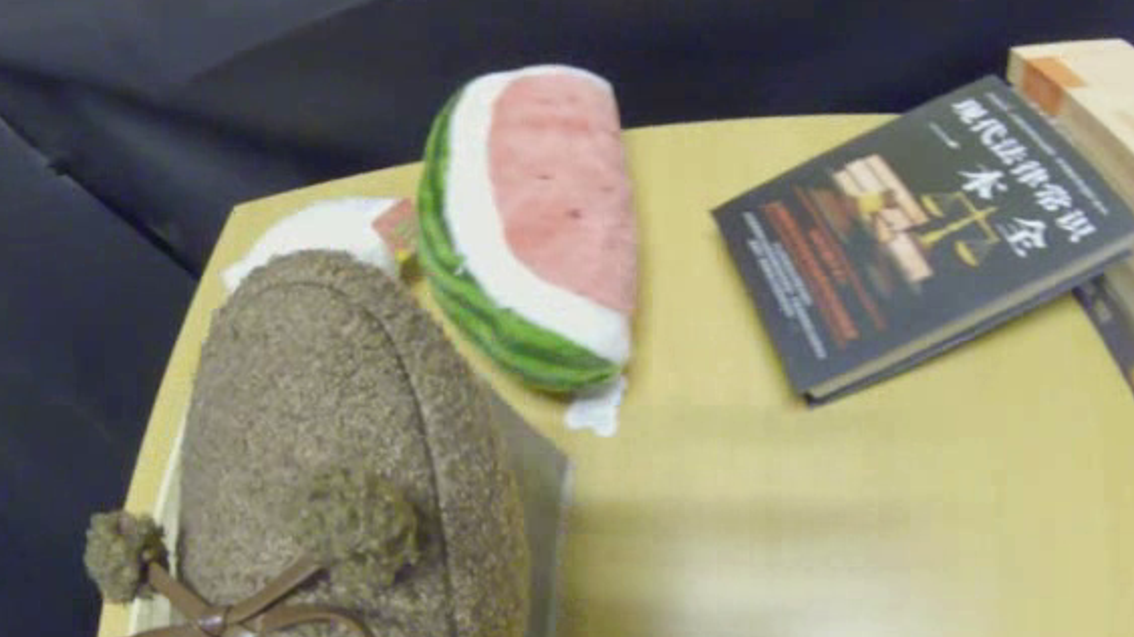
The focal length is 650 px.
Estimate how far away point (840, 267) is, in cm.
37.2
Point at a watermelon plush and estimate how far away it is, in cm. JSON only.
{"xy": [522, 174], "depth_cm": 39.9}
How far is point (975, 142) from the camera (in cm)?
31.9
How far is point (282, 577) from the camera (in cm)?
11.3
